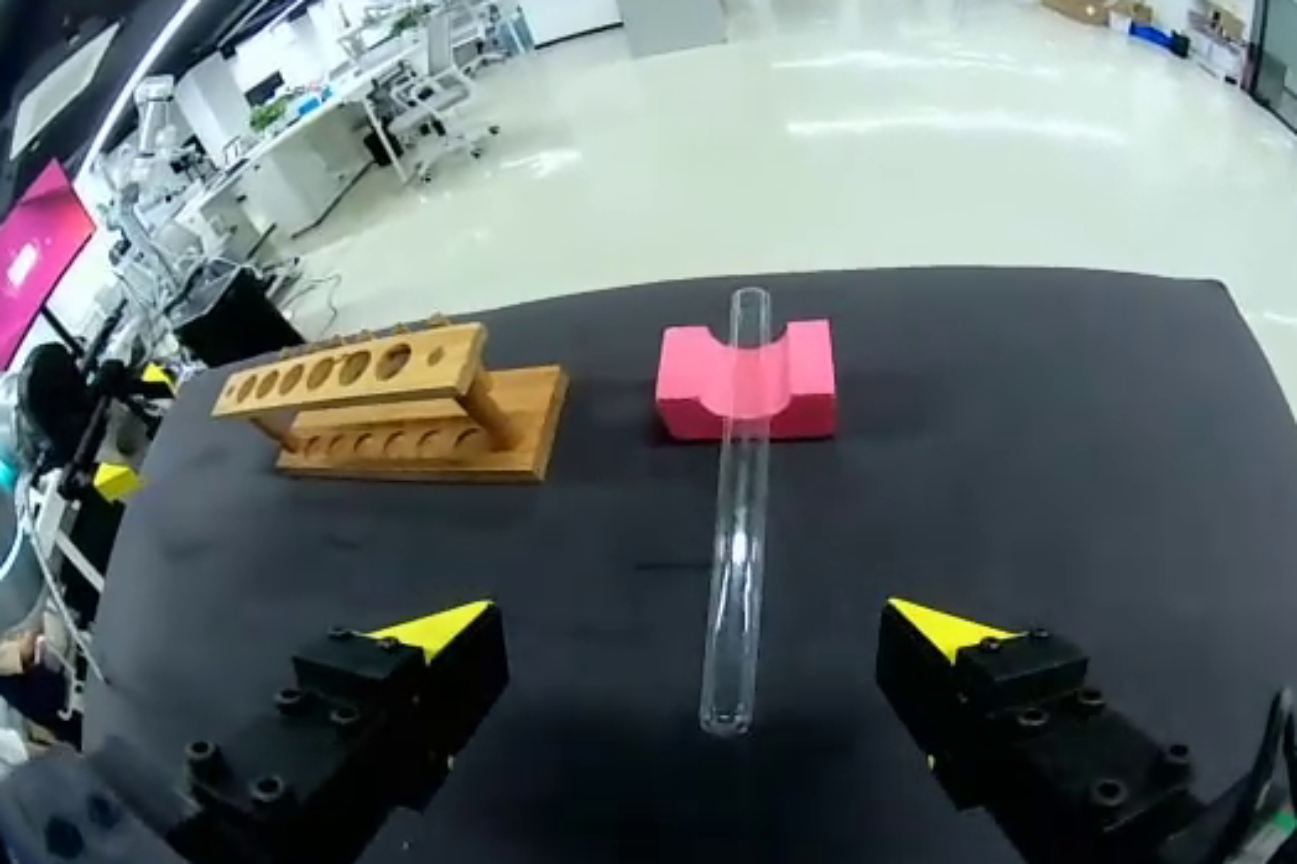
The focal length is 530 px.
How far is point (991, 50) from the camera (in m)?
2.44
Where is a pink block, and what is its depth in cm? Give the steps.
Pixel: (790, 392)
Opposite edges: (659, 382), (832, 378)
Span in pixels = sqrt((832 - 659)^2 + (382 - 378)^2) = 173 px
Actual span: about 7.6 cm
Depth = focal length * actual span / span in pixels = 530 * 7.6 / 173 = 23.3 cm
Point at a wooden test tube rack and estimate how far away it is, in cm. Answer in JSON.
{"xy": [377, 387], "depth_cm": 20.3}
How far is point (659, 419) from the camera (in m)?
0.27
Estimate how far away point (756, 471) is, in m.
0.23
